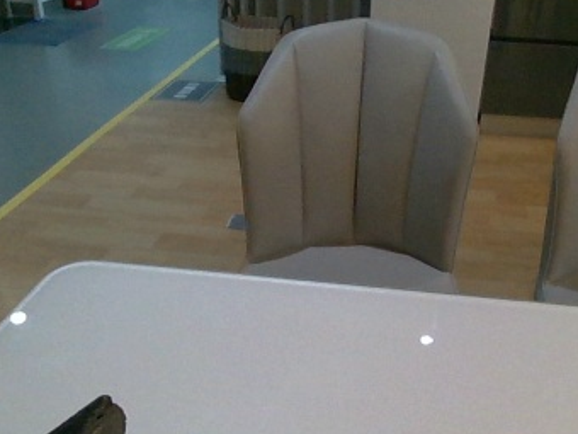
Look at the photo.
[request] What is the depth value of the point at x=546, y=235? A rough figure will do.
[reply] Roughly 137 centimeters.
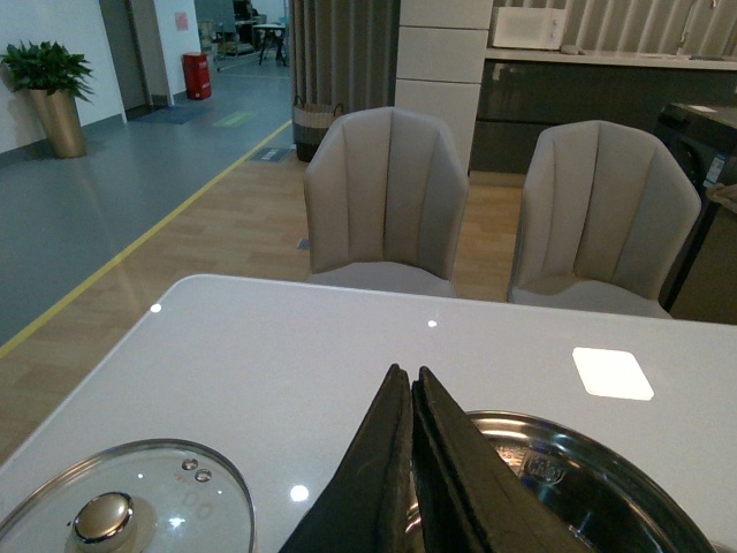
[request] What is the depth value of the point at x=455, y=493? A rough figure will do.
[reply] Roughly 7 centimeters.
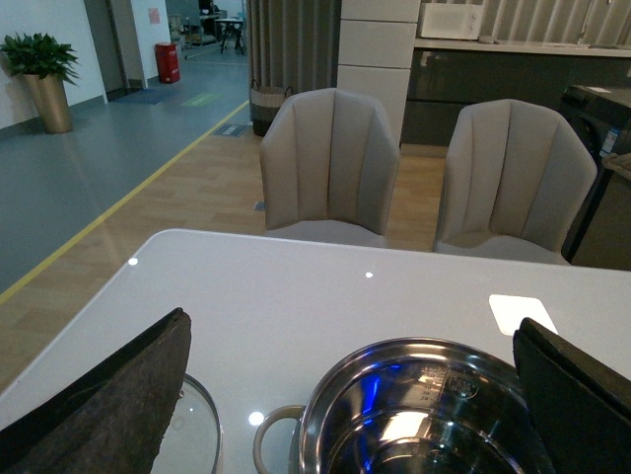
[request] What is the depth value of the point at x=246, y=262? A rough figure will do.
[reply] Roughly 76 centimeters.
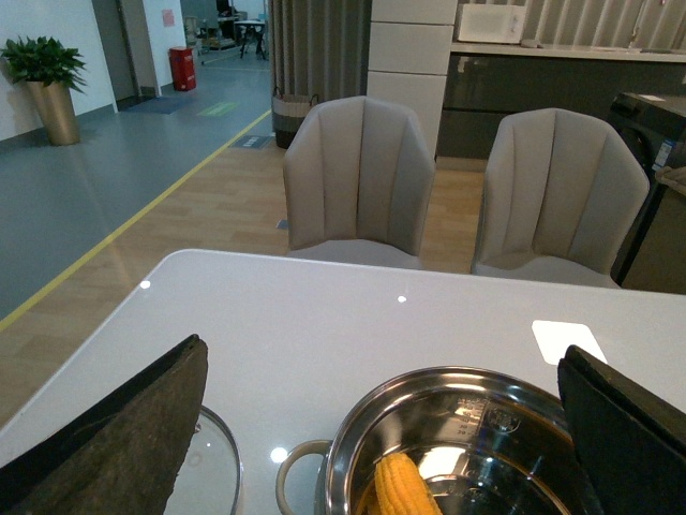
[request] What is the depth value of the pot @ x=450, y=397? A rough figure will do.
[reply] Roughly 38 centimeters.
